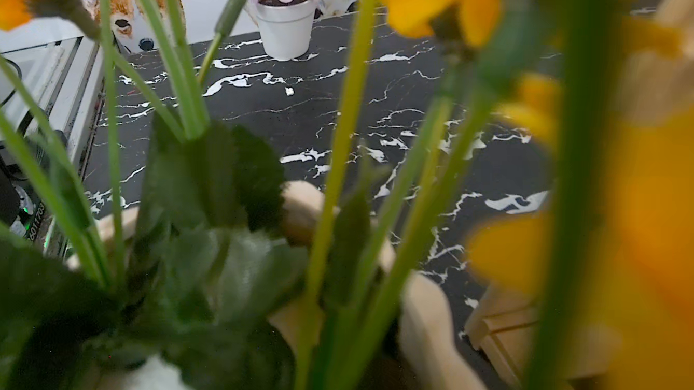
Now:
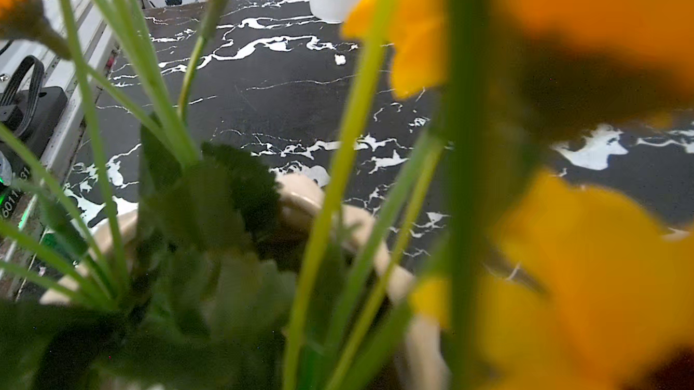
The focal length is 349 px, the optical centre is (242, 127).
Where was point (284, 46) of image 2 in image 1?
[245, 82]
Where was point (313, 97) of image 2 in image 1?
[270, 123]
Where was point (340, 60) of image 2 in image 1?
[289, 91]
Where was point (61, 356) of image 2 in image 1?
on the gripper
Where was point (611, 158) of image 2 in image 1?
[473, 150]
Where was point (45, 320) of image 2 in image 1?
on the gripper
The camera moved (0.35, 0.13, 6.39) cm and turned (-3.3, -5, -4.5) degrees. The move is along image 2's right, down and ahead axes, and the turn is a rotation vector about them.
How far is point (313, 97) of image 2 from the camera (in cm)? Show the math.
Same point in image 1: (270, 123)
Lens distortion: small
Without the rotation = (270, 123) rotated by (3.3, 5, 4.5) degrees = (302, 106)
Disparity in x = 302 − 313 = -11 px
Pixels from centre = 302 − 242 = 60 px
Depth = (focal length × move right − pixels from centre × move ahead) / disparity = (349 × 0.35 − 60 × 6.39) / (-11) = (122.15 − 383.4) / (-11) = -261.25 / (-11) = 23.8 cm
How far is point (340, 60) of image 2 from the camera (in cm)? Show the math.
Same point in image 1: (289, 91)
Lens distortion: small
Without the rotation = (289, 91) rotated by (3.3, 5, 4.5) degrees = (324, 75)
Disparity in x = 324 − 340 = -16 px
Pixels from centre = 324 − 242 = 82 px
Depth = (focal length × move right − pixels from centre × move ahead) / disparity = (349 × 0.35 − 82 × 6.39) / (-16) = (122.15 − 523.98) / (-16) = -401.83 / (-16) = 25.1 cm
